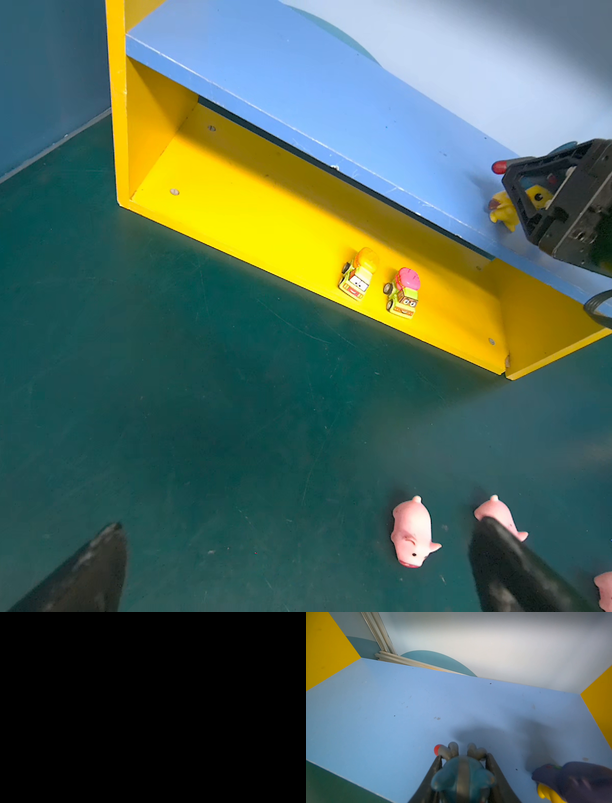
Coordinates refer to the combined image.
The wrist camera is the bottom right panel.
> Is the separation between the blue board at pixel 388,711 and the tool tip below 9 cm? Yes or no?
no
